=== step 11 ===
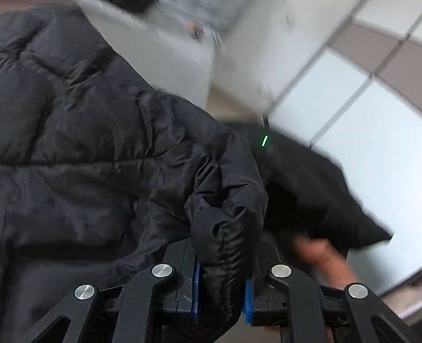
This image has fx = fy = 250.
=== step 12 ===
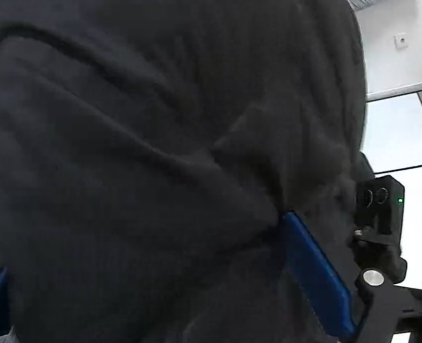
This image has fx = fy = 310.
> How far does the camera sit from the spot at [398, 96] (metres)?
1.81 m
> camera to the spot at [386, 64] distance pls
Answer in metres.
1.72 m
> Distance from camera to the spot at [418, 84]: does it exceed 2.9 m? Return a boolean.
False
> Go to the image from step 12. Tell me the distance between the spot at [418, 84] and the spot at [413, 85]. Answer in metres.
0.04 m
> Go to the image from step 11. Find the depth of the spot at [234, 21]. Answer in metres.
1.57 m
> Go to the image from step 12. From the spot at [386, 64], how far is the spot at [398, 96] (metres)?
0.25 m
